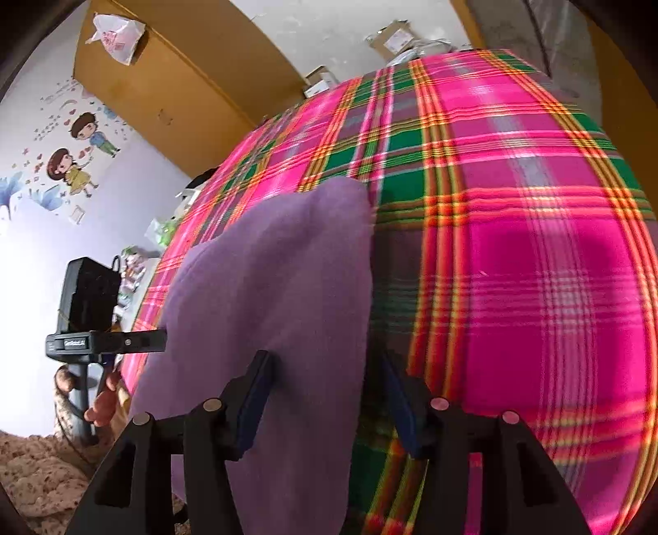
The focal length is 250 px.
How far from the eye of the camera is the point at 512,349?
0.286 ft

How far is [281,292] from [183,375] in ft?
0.30

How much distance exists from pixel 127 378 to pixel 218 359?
0.38m

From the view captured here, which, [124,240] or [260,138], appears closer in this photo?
[260,138]

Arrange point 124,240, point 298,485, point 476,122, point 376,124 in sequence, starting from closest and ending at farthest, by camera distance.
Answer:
point 298,485 → point 476,122 → point 376,124 → point 124,240

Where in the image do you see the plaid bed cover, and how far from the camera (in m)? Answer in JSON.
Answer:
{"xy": [513, 246], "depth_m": 0.107}

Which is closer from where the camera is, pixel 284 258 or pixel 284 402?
pixel 284 402

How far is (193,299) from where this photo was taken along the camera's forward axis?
0.535ft

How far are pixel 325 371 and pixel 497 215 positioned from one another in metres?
0.13

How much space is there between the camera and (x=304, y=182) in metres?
0.26

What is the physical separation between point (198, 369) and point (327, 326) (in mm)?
92

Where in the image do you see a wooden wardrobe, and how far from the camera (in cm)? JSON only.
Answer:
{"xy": [185, 95], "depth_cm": 76.6}

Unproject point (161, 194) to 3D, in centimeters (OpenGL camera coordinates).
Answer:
(-108.6, 61.4, -131.2)

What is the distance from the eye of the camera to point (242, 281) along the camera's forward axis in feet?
0.47

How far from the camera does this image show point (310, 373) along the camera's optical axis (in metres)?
0.11

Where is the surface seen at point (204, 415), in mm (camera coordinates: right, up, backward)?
(-39, -41, -67)

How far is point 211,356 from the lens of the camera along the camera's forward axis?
13.7cm

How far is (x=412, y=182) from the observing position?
6.69 inches

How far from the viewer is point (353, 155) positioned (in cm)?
23.3
